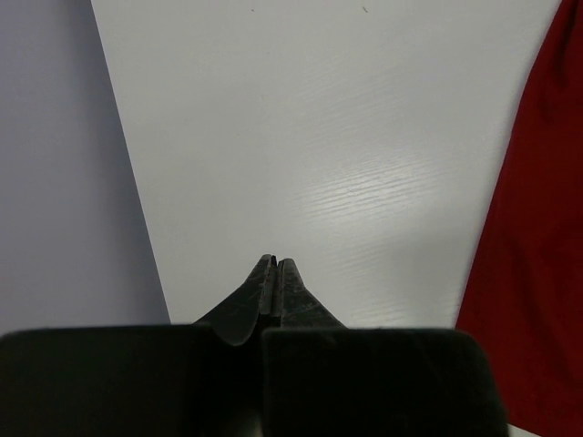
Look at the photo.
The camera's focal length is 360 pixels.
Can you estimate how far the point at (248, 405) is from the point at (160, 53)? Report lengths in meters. 0.398 m
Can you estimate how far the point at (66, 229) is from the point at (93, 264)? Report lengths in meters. 0.042 m
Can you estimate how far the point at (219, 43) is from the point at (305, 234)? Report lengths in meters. 0.207 m
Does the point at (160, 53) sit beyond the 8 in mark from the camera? yep
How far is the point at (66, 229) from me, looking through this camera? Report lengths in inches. 13.3 in
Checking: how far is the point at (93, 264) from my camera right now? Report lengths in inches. 14.0 in
